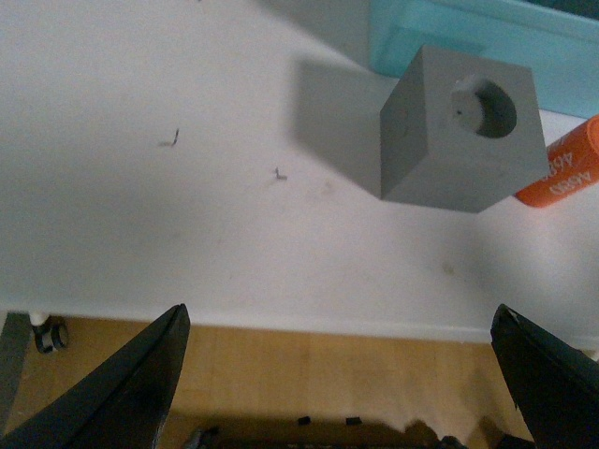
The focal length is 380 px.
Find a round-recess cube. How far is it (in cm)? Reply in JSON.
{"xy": [463, 129], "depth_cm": 24.9}
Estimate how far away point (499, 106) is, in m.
0.273
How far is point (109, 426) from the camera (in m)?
0.066
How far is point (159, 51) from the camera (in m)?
0.323
